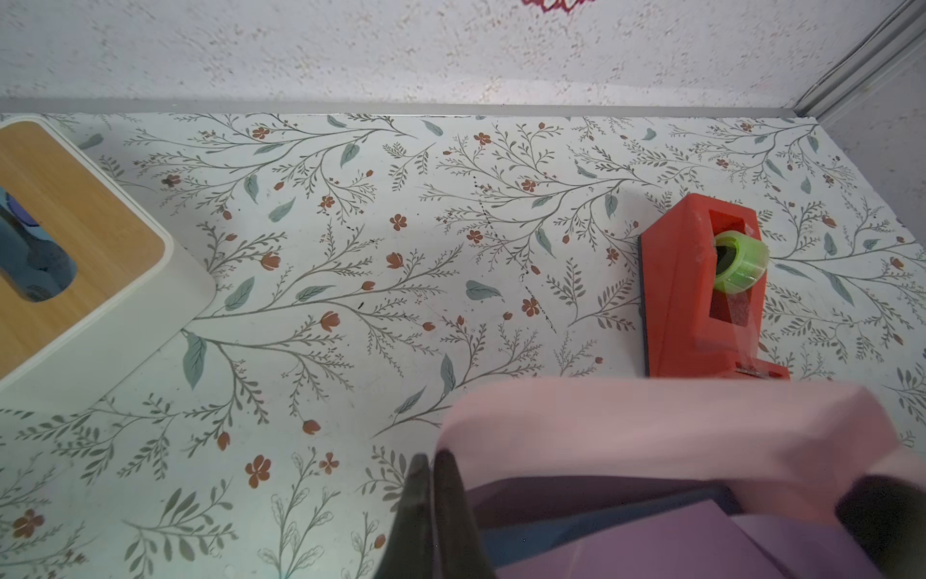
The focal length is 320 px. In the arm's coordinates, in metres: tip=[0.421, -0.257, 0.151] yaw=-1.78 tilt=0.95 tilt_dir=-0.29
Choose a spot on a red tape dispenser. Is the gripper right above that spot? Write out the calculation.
Red tape dispenser: pixel (702, 248)
Spot straight below the gripper: (418, 466)
Error right in the image ≈ 0.213 m
Error up in the image ≈ 0.139 m
Image right, in the arm's axes = (cos(yaw), sin(yaw)) = (cos(-1.78), sin(-1.78)) = (-0.208, -0.978)
Image up, in the arm's axes = (-sin(yaw), cos(yaw)) = (0.978, -0.208)
Move = error right · image right + error up · image up = 0.213 · (-0.208, -0.978) + 0.139 · (0.978, -0.208) = (0.092, -0.237) m
New position = tip + move = (0.421, -0.257) + (0.092, -0.237) = (0.513, -0.494) m
Distance to move = √(0.092² + (-0.237)²) = 0.254 m
Lined up (within 0.02 m)? 0.254 ≥ 0.02, so no
